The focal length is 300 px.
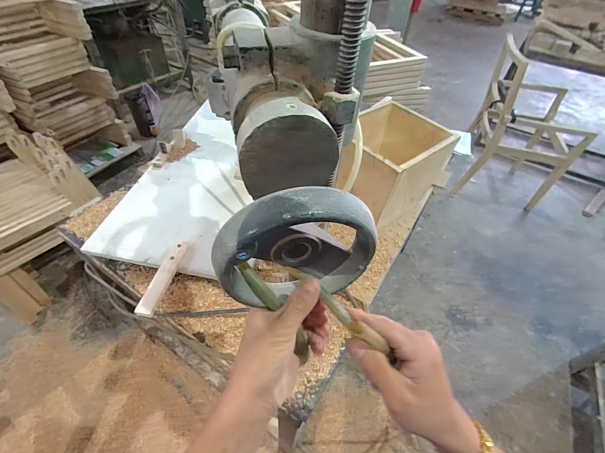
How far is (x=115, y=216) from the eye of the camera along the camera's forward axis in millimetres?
794

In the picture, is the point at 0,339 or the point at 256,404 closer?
the point at 256,404

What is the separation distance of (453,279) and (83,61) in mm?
2376

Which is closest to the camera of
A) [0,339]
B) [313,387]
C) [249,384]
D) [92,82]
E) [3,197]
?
[249,384]

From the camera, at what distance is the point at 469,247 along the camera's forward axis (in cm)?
181.5

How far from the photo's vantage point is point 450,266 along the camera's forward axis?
5.672 feet

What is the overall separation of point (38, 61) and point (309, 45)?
185.6 centimetres

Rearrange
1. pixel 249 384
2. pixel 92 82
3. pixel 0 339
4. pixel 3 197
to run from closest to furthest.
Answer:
1. pixel 249 384
2. pixel 3 197
3. pixel 0 339
4. pixel 92 82

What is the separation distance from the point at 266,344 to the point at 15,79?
187.6 centimetres

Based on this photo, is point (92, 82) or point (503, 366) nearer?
point (503, 366)

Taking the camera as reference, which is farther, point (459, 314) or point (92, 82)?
point (92, 82)

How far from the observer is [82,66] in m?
1.678

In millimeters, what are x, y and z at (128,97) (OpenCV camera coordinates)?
(-1238, -919, 2154)

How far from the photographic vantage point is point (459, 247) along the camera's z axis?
1827 mm

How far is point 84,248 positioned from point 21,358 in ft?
3.607

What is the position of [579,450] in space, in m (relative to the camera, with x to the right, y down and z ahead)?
(1.043, 0.844, 1.142)

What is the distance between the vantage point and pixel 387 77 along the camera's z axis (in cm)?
184.4

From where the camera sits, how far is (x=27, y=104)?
1442 mm

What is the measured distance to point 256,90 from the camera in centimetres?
25.8

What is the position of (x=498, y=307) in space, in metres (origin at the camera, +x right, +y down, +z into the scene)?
(1.002, 0.417, 1.551)

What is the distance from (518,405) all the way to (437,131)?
4.153 ft

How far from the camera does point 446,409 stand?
0.245 meters

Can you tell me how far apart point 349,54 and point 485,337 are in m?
1.652
